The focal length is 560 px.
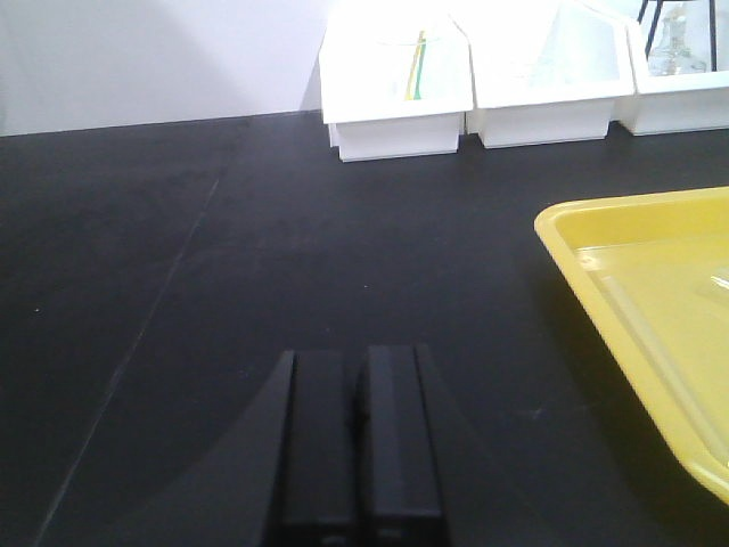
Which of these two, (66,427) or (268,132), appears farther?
(268,132)

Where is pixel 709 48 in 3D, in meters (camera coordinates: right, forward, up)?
(0.401, 0.636, 0.225)

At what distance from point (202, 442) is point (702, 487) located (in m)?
0.243

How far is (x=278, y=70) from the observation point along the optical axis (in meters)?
0.772

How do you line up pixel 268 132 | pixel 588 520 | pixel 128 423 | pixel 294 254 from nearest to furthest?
pixel 588 520 < pixel 128 423 < pixel 294 254 < pixel 268 132

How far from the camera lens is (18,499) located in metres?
0.282

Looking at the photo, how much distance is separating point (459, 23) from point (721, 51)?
29.3 cm

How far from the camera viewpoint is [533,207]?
493 millimetres

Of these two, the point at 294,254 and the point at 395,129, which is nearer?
the point at 294,254

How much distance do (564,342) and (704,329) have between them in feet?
0.276

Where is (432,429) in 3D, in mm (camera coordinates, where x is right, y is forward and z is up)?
(12, 86, -28)

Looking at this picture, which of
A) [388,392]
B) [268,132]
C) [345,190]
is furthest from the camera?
[268,132]

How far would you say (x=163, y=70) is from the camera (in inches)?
30.42

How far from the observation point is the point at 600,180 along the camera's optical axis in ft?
1.726

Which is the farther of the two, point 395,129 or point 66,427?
point 395,129

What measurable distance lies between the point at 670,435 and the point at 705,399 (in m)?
0.070

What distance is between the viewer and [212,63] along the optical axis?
767 mm

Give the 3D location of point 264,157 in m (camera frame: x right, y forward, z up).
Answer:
(-0.102, 0.654, 0.105)

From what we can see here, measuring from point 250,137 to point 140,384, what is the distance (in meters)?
0.438

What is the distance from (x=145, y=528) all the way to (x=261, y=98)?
0.777 meters

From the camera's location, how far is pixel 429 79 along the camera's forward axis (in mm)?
665

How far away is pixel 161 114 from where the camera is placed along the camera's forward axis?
80.4 centimetres

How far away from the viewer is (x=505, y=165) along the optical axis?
1.880ft
